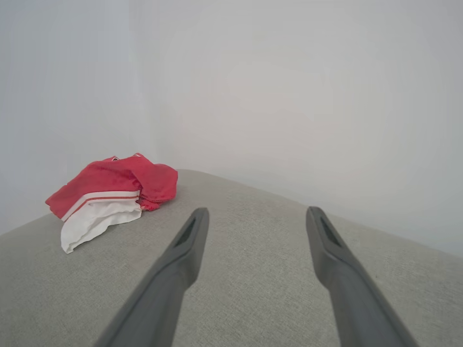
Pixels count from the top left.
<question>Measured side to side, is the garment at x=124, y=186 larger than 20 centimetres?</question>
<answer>Nope</answer>
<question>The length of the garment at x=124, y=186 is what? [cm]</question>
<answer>20.4</answer>
